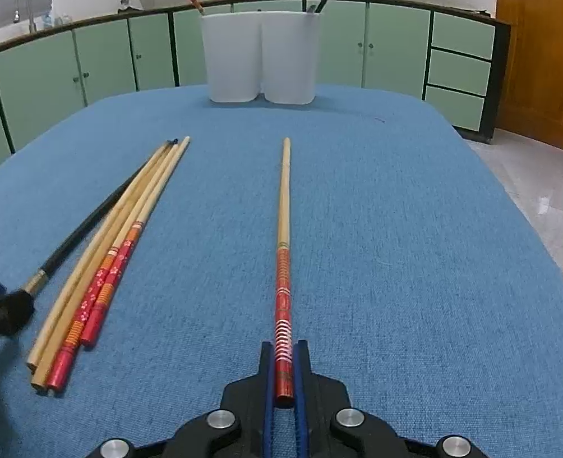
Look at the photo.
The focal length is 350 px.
Prompt: distance camera the wooden chopstick located at [283, 229]
Roughly is fine.
Response: Approximately 188mm.

Prompt: How far is the wooden chopstick located at [283, 229] away from pixel [124, 375]? Roughly is fine.
Response: It comes to 110mm.

Prompt: Tell me how far into the scene pixel [469, 211] sits, measured from the camera. Roughly is fine.
Response: It's roughly 214mm from the lens.

Prompt: Where along the depth axis is pixel [127, 196], counting from the camera? Roughly is fine.
Response: It's roughly 223mm from the lens.

Prompt: What is the depth value of pixel [124, 375]? Roughly is fine.
Response: 117mm.

Prompt: Checking: how far is pixel [483, 222] from my camera right now? Roughly is fine.
Response: About 203mm.

